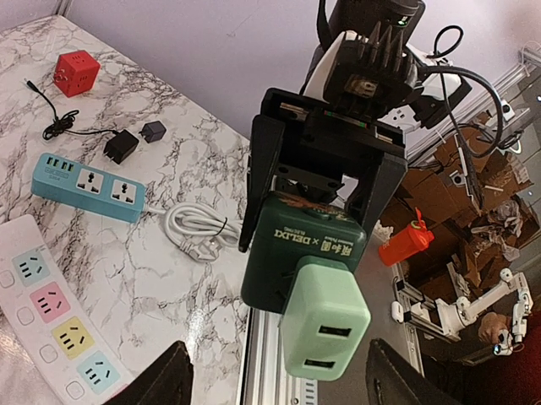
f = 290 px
The pale green adapter closer than 0.4 in to the fingertips?
no
How much further along its pointing direction must the tool tip go to reach the level of the white power strip at 73,359 in inches? Leave out the unit.
2.2
Alignment to the white power strip at 73,359, two components please: lateral and vertical. (in inches)
7.6 left, 4.9 down
